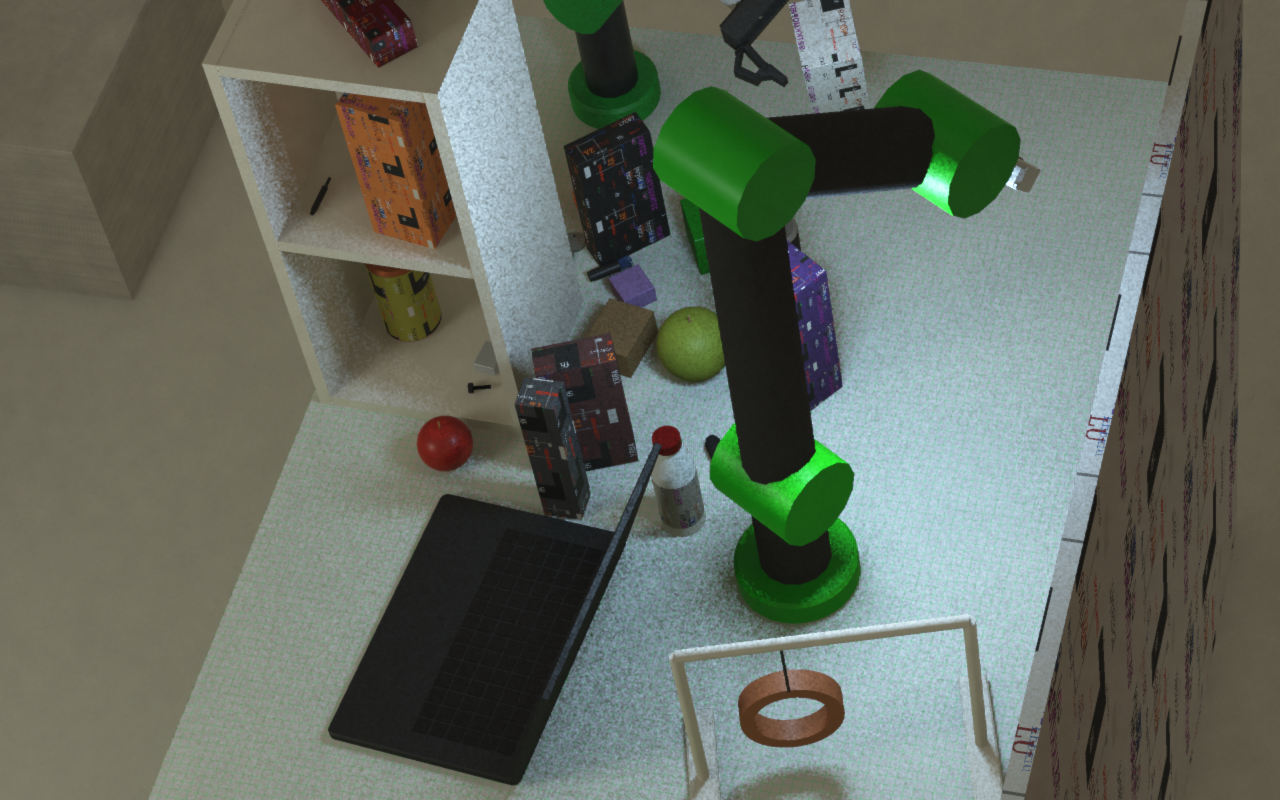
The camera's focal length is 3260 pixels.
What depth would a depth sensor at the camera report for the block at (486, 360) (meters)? about 3.62 m
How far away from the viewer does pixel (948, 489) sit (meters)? about 3.46 m
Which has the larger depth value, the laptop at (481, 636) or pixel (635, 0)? pixel (635, 0)
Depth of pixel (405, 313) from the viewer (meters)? about 3.62 m
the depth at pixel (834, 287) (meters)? about 3.65 m
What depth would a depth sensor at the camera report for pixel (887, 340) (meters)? about 3.59 m
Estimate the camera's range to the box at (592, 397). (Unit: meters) about 3.44 m
